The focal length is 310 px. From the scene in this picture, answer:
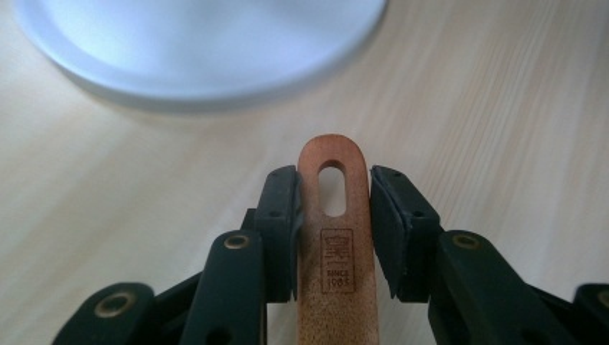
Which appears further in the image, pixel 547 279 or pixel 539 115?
pixel 539 115

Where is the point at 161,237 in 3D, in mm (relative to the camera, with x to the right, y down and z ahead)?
(-59, 27, 128)

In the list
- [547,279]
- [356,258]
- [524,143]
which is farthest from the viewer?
[524,143]

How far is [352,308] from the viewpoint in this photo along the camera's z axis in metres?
0.080

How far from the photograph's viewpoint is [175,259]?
12.5 cm

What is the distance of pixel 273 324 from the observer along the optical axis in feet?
0.335

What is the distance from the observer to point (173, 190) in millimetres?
136

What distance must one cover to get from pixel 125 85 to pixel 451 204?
0.517ft

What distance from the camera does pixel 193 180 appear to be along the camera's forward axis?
0.138 meters

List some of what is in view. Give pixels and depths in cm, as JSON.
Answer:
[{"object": "wooden utensil handle", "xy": [335, 252], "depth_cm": 8.6}]

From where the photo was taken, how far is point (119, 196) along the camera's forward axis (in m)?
0.134

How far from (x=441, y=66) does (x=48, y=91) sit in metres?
0.203

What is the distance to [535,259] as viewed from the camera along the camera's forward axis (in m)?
0.129

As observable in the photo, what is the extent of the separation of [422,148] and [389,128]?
18mm

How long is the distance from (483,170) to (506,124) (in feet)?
0.101

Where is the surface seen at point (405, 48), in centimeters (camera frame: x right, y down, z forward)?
(5.6, -6.9, 17.2)

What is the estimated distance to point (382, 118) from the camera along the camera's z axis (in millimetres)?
153
